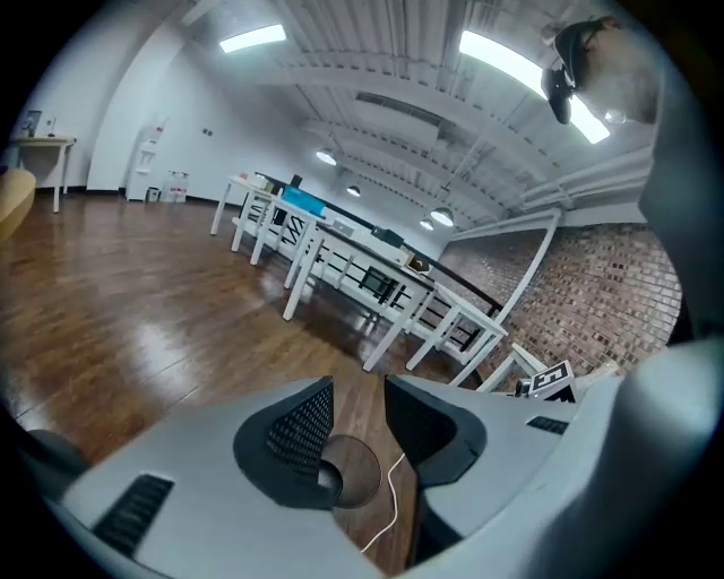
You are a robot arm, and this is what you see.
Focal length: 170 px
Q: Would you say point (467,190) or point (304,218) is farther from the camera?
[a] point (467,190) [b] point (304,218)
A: a
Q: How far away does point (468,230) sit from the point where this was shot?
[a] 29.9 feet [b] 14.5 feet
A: b
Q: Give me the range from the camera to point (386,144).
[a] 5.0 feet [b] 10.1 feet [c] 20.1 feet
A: b
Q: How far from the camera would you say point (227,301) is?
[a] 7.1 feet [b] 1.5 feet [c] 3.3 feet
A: c
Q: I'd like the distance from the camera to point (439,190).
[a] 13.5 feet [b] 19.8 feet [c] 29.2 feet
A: a
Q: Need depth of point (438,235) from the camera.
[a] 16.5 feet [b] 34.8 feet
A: a
